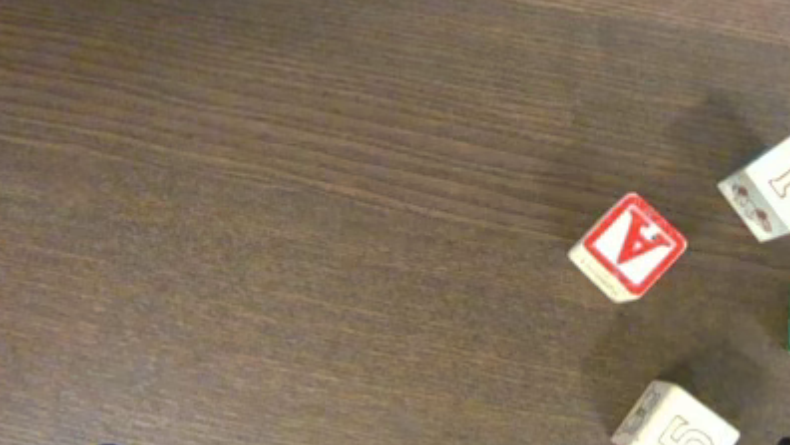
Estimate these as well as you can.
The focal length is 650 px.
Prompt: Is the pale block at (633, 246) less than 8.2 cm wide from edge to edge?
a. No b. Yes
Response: b

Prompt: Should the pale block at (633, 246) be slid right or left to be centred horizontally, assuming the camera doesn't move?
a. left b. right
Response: a

